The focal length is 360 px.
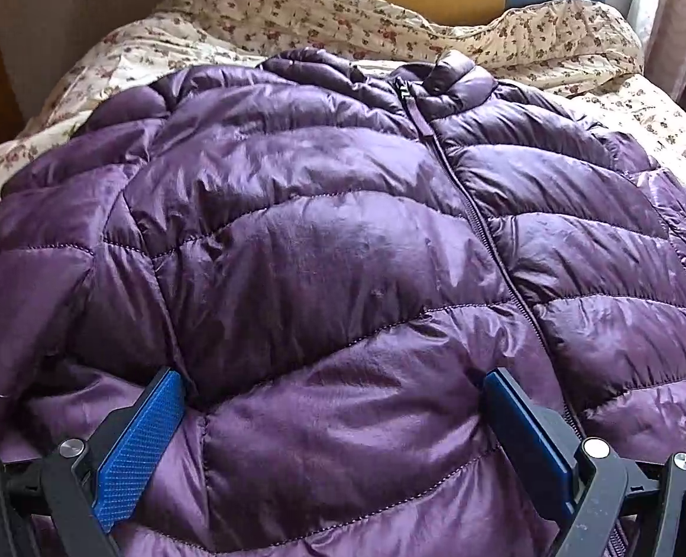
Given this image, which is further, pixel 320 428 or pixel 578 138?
pixel 578 138

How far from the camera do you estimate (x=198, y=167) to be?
4.96 inches

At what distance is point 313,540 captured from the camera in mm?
74

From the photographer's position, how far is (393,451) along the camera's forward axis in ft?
0.28

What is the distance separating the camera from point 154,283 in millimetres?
102

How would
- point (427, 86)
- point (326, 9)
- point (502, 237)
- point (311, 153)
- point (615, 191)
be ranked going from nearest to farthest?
point (311, 153), point (502, 237), point (615, 191), point (427, 86), point (326, 9)

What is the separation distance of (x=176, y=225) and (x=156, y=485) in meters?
0.08

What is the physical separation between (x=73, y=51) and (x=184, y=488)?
1.38 m

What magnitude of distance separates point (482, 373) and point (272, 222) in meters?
0.08

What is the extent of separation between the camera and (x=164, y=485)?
0.08m

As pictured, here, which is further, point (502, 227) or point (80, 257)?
point (502, 227)

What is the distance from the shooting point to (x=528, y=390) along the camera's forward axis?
10.7 cm

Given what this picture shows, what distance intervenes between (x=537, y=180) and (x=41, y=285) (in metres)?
0.24

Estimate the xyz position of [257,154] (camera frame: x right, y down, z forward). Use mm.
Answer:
(-34, -49, 136)

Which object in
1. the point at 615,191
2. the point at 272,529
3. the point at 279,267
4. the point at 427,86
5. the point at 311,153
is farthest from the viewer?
the point at 427,86

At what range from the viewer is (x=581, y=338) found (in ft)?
0.42

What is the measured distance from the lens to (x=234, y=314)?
102 mm

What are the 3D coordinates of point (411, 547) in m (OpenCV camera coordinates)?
(0.017, 0.066, 0.071)

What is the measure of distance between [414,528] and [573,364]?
0.09 meters

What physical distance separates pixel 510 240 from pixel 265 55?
0.68 meters

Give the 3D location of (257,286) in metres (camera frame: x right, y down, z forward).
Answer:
(-0.025, 0.002, 0.104)

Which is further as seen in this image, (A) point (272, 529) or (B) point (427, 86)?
(B) point (427, 86)

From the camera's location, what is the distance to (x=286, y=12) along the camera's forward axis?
0.60 metres
